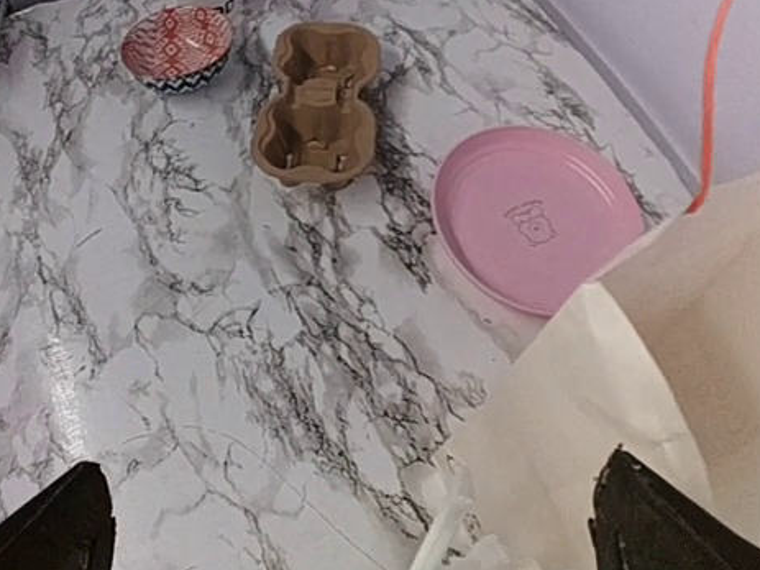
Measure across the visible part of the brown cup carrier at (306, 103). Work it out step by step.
Actual size: about 8.8 cm
Endpoints: (272, 101), (369, 107)
Size in the image = sqrt((369 - 272)^2 + (107 - 101)^2) = 97 px
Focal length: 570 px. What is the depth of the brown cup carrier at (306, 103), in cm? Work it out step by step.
Depth = focal length * actual size / size in the image = 570 * 8.8 / 97 = 51.7 cm
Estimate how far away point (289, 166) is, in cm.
51.6
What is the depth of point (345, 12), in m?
0.66
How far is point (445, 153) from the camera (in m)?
0.50
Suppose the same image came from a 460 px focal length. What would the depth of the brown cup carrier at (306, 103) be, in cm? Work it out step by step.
Depth = focal length * actual size / size in the image = 460 * 8.8 / 97 = 41.7 cm
